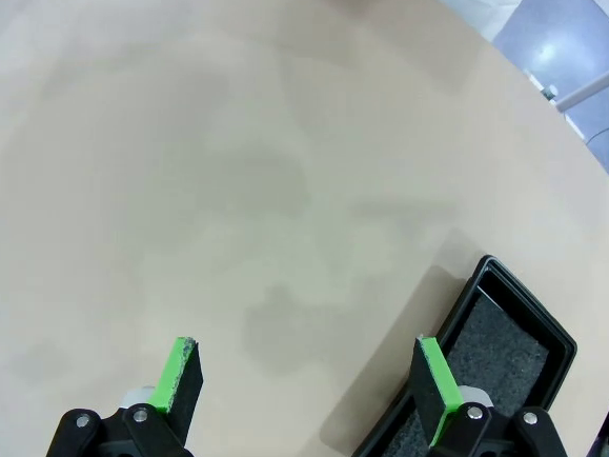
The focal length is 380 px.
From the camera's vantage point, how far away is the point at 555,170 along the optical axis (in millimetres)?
319

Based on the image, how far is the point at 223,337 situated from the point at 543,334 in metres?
0.256

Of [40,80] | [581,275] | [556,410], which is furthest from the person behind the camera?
[581,275]

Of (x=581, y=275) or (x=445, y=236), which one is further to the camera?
(x=581, y=275)

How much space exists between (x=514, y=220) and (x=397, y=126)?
0.436 feet

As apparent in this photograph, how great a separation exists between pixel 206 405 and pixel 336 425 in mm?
92

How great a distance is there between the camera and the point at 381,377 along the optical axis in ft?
0.837

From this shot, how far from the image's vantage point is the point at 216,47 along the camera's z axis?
275mm

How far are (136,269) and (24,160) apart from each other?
13.0 cm

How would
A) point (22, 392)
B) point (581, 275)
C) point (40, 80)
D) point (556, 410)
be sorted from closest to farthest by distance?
point (22, 392)
point (40, 80)
point (556, 410)
point (581, 275)

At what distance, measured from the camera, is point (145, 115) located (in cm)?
25.6

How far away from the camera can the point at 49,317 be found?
22.1 cm

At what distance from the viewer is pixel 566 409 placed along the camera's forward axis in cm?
27.8

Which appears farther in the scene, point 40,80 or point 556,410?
point 556,410

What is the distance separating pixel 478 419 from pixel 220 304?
191 mm

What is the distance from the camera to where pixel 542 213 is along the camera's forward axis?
305mm

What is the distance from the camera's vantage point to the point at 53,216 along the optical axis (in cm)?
23.2

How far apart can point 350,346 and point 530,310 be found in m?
0.148

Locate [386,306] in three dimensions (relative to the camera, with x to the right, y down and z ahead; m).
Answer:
(0.059, 0.056, 0.264)

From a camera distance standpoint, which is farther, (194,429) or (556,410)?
(556,410)

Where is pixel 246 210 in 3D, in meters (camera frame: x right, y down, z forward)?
(-0.040, -0.013, 0.258)

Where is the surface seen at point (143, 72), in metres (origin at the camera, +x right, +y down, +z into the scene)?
(-0.125, -0.123, 0.261)

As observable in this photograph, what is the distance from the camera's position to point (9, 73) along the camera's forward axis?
239 mm
